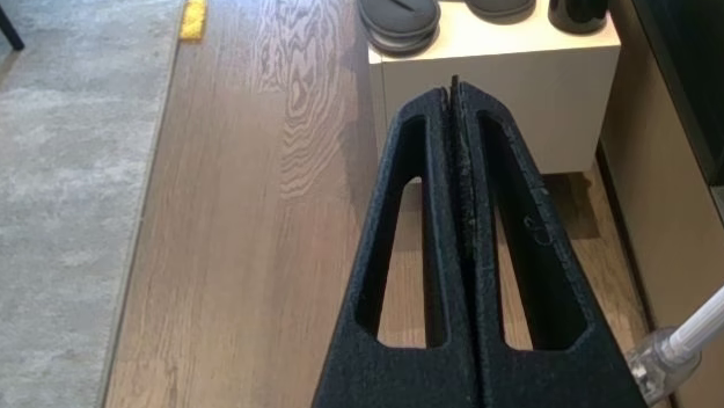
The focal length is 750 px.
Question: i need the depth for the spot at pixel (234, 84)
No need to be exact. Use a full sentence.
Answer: The camera is separated from the spot at pixel (234, 84) by 1.7m.

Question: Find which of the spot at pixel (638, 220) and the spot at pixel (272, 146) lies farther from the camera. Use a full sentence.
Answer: Of the spot at pixel (638, 220) and the spot at pixel (272, 146), the more remote from the camera is the spot at pixel (272, 146).

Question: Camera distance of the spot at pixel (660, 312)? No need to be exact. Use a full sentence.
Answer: Measured from the camera, the spot at pixel (660, 312) is 1.2m away.

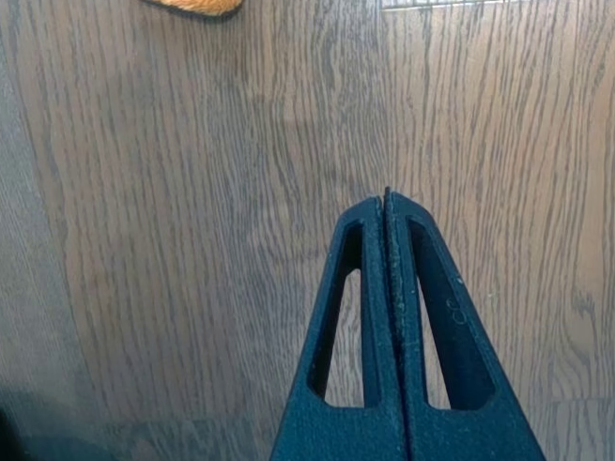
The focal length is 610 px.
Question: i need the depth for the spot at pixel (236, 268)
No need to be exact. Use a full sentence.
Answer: The camera is separated from the spot at pixel (236, 268) by 0.5m.

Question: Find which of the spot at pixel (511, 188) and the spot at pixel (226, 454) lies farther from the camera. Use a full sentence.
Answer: Of the spot at pixel (511, 188) and the spot at pixel (226, 454), the more remote from the camera is the spot at pixel (226, 454).

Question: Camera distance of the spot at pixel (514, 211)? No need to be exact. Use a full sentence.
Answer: Measured from the camera, the spot at pixel (514, 211) is 0.4m away.

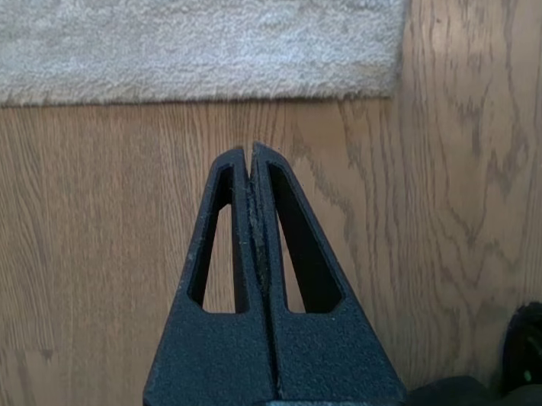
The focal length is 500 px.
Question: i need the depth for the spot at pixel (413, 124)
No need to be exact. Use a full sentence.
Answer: The camera is separated from the spot at pixel (413, 124) by 0.5m.

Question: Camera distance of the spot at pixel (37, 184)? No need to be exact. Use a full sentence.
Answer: Measured from the camera, the spot at pixel (37, 184) is 0.5m away.

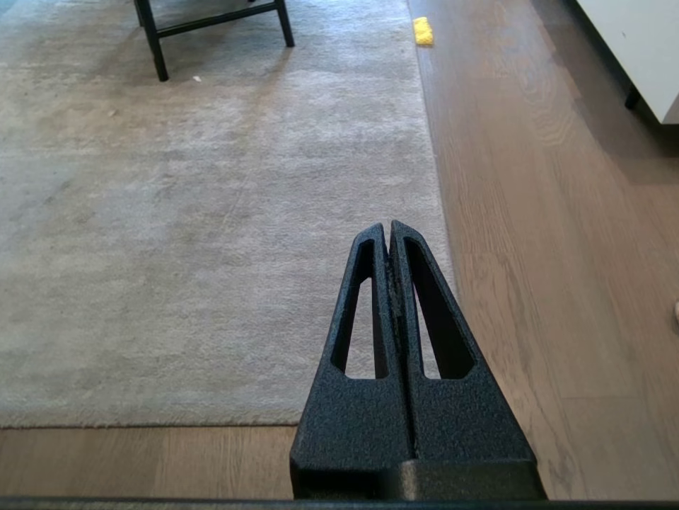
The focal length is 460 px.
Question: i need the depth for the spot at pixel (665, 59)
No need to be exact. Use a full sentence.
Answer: The camera is separated from the spot at pixel (665, 59) by 1.0m.

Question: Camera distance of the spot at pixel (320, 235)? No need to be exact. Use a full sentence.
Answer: Measured from the camera, the spot at pixel (320, 235) is 1.0m away.

